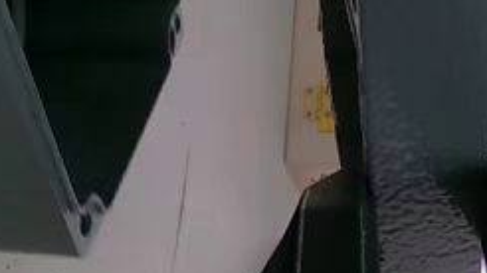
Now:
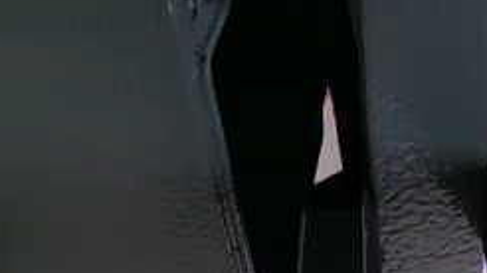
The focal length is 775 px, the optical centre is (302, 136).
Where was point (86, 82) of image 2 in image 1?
out of view
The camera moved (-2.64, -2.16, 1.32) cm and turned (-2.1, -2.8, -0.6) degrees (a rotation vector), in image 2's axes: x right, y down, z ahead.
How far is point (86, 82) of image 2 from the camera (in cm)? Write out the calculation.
Same point in image 1: out of view, so can't triangulate
Depth ≈ 8.4 cm
